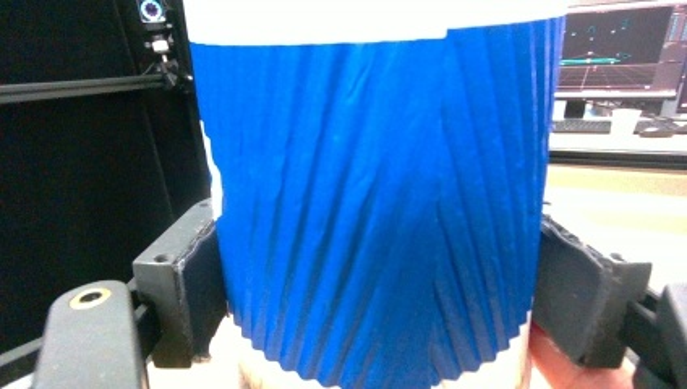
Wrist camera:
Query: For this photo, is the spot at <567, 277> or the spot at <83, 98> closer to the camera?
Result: the spot at <567, 277>
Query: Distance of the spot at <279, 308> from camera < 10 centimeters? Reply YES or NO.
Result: YES
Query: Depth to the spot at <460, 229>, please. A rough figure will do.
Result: 5 centimeters
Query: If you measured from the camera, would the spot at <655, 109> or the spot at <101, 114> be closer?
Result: the spot at <101, 114>
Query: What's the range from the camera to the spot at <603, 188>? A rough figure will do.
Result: 124 centimeters
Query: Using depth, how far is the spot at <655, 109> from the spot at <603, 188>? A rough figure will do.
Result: 47 centimeters
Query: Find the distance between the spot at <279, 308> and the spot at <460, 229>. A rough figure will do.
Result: 3 centimeters
